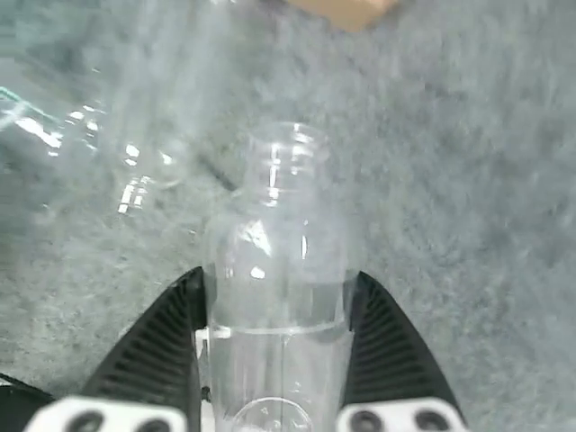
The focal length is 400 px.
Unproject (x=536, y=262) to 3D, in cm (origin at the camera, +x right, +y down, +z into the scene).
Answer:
(13.1, 2.5, 22.3)

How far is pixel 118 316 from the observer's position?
0.23 m

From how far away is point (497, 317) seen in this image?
0.761 ft

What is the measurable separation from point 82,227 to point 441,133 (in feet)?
0.63

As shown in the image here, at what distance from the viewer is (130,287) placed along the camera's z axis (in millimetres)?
226

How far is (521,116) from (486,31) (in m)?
0.04

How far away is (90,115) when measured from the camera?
203mm

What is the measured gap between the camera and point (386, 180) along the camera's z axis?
21.1cm

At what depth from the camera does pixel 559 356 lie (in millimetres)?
239

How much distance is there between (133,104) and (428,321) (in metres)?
0.20

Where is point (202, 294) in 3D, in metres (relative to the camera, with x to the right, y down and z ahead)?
(-0.028, 0.023, 0.121)

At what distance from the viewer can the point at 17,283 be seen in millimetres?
226

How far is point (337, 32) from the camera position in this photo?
0.626 feet

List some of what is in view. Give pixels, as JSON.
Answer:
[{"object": "uncapped bottle", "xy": [274, 271]}]

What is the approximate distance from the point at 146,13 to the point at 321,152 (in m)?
0.10

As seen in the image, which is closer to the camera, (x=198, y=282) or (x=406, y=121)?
(x=198, y=282)

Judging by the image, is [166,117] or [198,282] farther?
[166,117]
